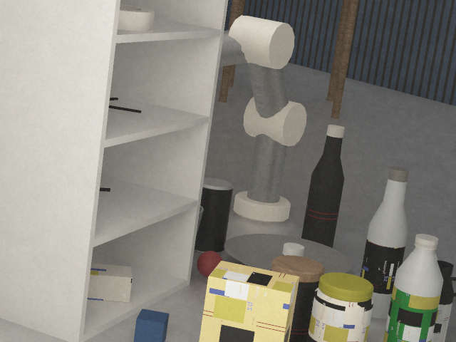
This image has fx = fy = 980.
Of the can at <214, 215> and the jar at <341, 309>, the more remote from the camera is the can.
From the lens, the bottle at <415, 295> is about 4.3ft away.
Comparing the spot at <343, 306> and the spot at <211, 157>, the smaller distance from the camera belongs to the spot at <343, 306>.
Out of the cube at <151, 326> and the spot at <443, 100>, closest to the camera is the cube at <151, 326>.
The actual distance between the cube at <151, 326> and the jar at <341, 309> is close to 0.8ft.
The depth of the spot at <422, 33> is 13.4ft.
From the lens, the spot at <269, 209> is about 6.3ft away.
Comparing the spot at <8, 137> and the spot at <375, 97>, the smaller distance from the camera belongs to the spot at <8, 137>.
